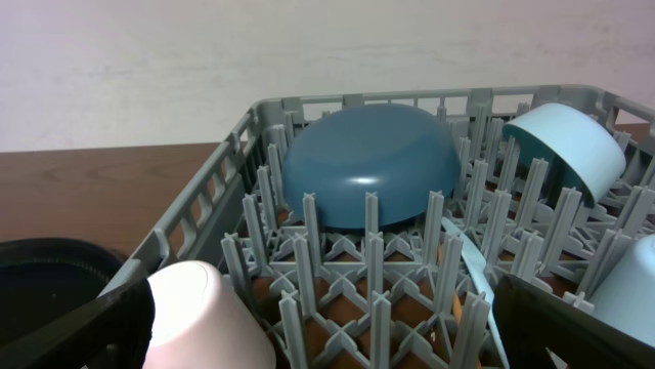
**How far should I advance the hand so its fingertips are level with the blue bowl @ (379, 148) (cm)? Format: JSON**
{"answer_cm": 23.2}

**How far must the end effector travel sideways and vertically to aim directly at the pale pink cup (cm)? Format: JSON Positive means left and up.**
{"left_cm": 6.1, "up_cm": -7.2}

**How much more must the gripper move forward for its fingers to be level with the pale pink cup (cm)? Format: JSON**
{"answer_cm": 5.2}

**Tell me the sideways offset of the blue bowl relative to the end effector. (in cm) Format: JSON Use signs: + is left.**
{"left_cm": -5.1}

